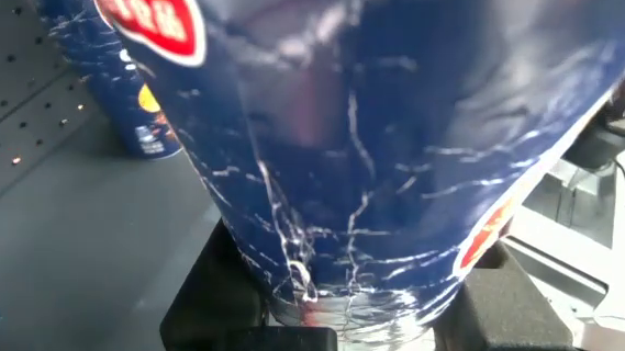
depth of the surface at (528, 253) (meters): 0.344
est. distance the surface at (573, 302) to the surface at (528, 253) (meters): 0.055
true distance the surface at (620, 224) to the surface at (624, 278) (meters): 0.062
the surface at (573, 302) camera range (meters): 0.328
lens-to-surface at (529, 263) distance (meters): 0.345
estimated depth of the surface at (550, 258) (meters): 0.340
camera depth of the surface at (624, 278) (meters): 0.334
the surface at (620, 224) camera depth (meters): 0.367
